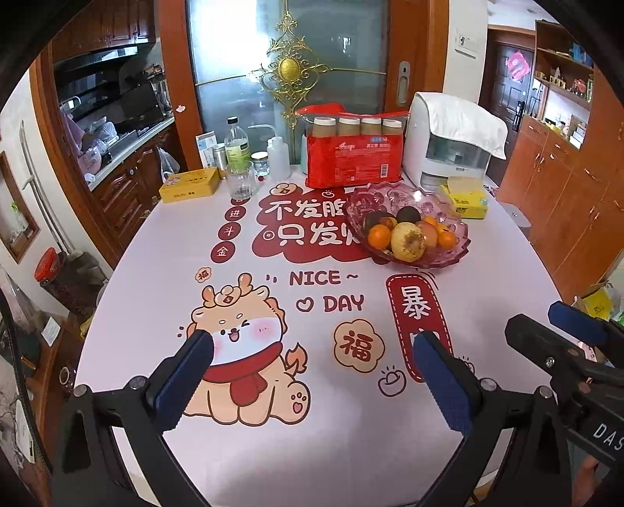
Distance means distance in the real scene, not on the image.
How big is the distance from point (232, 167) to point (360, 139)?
37.2cm

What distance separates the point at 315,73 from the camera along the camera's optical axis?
1.761ft

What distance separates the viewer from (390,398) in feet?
0.94

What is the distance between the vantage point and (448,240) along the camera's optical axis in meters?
0.40

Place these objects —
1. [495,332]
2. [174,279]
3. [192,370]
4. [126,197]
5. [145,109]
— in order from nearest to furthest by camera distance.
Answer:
1. [192,370]
2. [495,332]
3. [174,279]
4. [126,197]
5. [145,109]

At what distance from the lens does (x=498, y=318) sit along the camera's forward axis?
1.155 ft

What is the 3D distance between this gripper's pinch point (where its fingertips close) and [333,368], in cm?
22.5

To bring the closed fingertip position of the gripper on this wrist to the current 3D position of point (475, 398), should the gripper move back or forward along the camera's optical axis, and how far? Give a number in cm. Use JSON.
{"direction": "back", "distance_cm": 7.4}

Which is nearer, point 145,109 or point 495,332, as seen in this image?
point 495,332

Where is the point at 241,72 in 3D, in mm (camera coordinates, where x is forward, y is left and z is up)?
(520, 204, 569)

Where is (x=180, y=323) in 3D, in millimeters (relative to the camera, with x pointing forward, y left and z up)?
(366, 227, -103)

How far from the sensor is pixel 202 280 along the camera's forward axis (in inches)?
16.90

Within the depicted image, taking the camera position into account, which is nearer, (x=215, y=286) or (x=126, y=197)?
(x=215, y=286)

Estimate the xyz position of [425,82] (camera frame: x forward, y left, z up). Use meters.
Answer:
(0.505, -0.346, 0.549)

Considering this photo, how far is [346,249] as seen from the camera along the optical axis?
1.559 feet

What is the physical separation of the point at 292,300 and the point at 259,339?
0.09 m

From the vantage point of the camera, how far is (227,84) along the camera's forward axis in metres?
0.54

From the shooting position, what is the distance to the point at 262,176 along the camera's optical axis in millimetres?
676

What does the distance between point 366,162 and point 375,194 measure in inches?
4.92

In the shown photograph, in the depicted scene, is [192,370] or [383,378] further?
[383,378]

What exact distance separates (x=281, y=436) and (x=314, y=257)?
0.32m

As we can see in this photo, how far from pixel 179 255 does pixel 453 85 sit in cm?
92.3

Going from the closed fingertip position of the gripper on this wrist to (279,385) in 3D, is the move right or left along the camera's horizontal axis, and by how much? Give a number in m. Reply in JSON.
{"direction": "left", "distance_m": 0.044}

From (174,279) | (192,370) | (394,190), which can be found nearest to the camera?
(192,370)

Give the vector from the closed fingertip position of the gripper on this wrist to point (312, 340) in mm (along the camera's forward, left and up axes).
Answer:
(221, -3, -80)

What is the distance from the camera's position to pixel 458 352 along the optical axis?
31.9cm

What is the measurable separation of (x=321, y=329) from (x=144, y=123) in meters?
2.11
